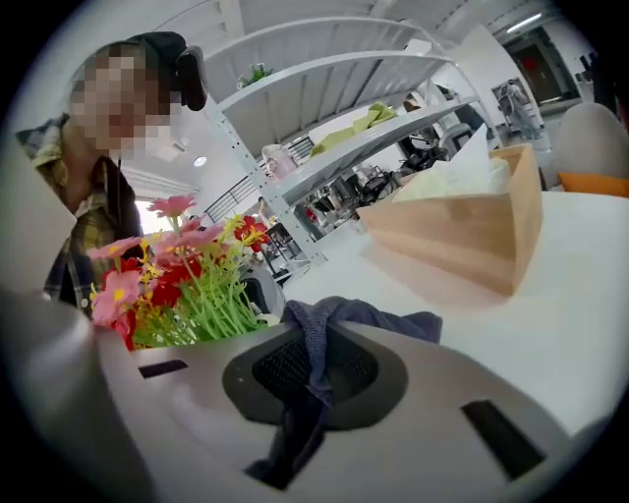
Input: By what amount is the surface at (275, 193) deeper than the surface at (442, 313)?
Output: 36.9 cm
Input: How far is the dark blue-grey cloth at pixel (314, 339) from where the picture was taken?
Output: 8.8 cm
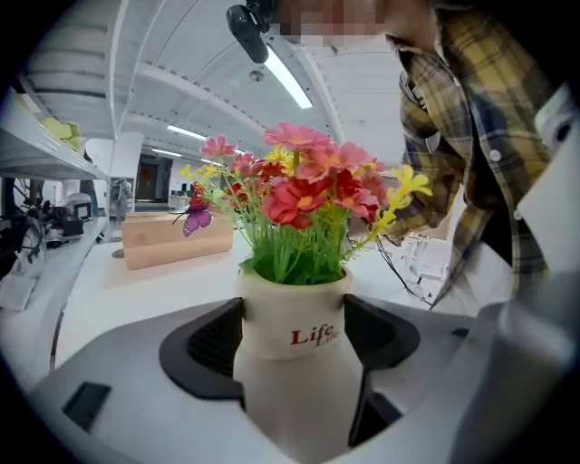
Input: By what amount is the tray at pixel (176, 239) deeper than the surface at (180, 302)?
Output: 7.3 cm
Input: How far is the surface at (188, 250) from where the picture was taken?
Output: 23.4 cm
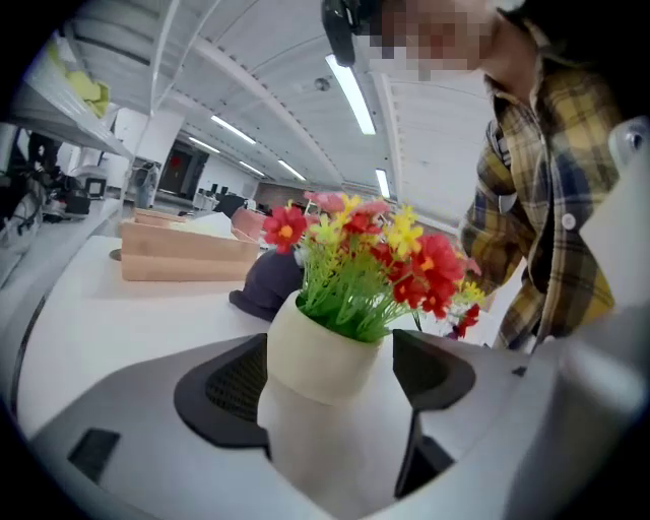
Input: By what amount is the surface at (373, 156) deeper than the surface at (432, 173)?
Output: 39.7 cm
Input: How far is the surface at (442, 173) from where the picture was taken?
Output: 230.2 cm
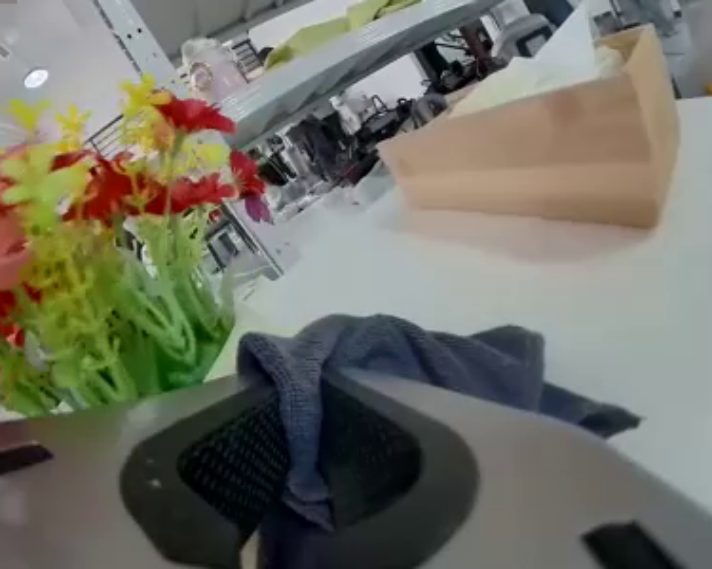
Input: By what amount is the tray at pixel (555, 158) deeper than the surface at (312, 416)?
Output: 4.5 cm
Input: How far is the dark grey cloth at pixel (433, 357) from where the picture was taken?
Output: 12.4 cm
